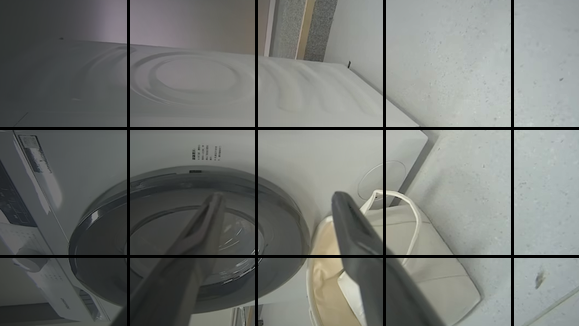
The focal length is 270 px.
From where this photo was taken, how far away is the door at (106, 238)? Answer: 484 millimetres.
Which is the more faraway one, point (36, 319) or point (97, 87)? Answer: Point (36, 319).
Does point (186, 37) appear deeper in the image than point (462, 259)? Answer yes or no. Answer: Yes.
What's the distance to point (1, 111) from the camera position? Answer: 365 millimetres.
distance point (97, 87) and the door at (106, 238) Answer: 279 millimetres.
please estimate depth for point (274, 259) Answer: 646 millimetres.
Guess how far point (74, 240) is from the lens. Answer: 449 millimetres.
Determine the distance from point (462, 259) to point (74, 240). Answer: 708 millimetres.
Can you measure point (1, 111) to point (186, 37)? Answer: 982 millimetres.
